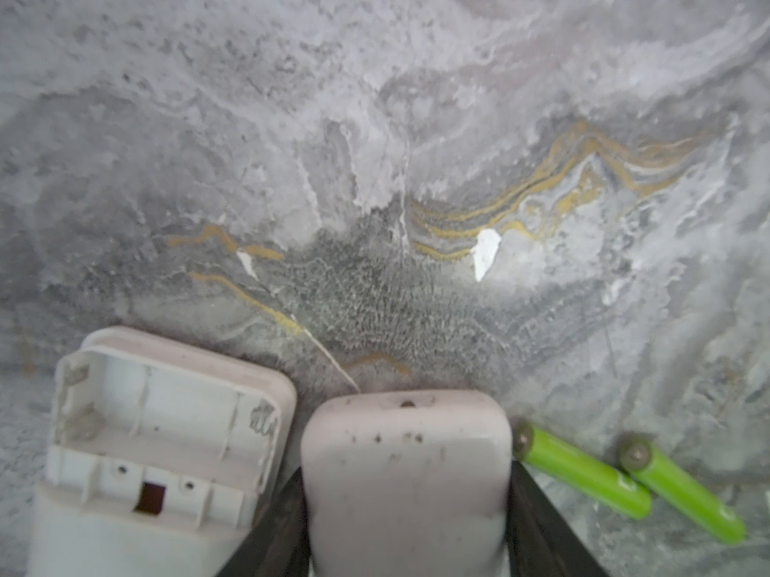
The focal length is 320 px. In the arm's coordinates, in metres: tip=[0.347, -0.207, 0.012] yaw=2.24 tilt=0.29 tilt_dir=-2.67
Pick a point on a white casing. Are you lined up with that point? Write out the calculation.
White casing: at (171, 415)
Spot straight below the gripper: (403, 484)
Error right in the picture ≈ -0.061 m
Error up in the picture ≈ 0.023 m
Picture right, in the arm's axes = (cos(yaw), sin(yaw)) = (cos(2.24), sin(2.24)) = (-0.620, 0.784)
Picture up, in the arm's axes = (-sin(yaw), cos(yaw)) = (-0.784, -0.620)
Move = error right * picture right + error up * picture up = -0.061 * (-0.620, 0.784) + 0.023 * (-0.784, -0.620) = (0.020, -0.062) m
Goal = tip + move = (0.347, -0.207) + (0.020, -0.062) = (0.367, -0.269) m
Length of the move = sqrt(0.020^2 + (-0.062)^2) = 0.065 m
Lined up (within 0.02 m)? 0.065 >= 0.02, so no
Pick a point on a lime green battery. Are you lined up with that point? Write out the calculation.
Lime green battery: at (601, 482)
Spot straight below the gripper: (403, 484)
Error right in the picture ≈ 0.057 m
Error up in the picture ≈ 0.002 m
Picture right, in the arm's axes = (cos(yaw), sin(yaw)) = (cos(2.24), sin(2.24)) = (-0.620, 0.784)
Picture up, in the arm's axes = (-sin(yaw), cos(yaw)) = (-0.784, -0.620)
Move = error right * picture right + error up * picture up = 0.057 * (-0.620, 0.784) + 0.002 * (-0.784, -0.620) = (-0.037, 0.043) m
Goal = tip + move = (0.347, -0.207) + (-0.037, 0.043) = (0.310, -0.164) m
Length of the move = sqrt((-0.037)^2 + 0.043^2) = 0.057 m
Lined up (within 0.02 m)? 0.057 >= 0.02, so no
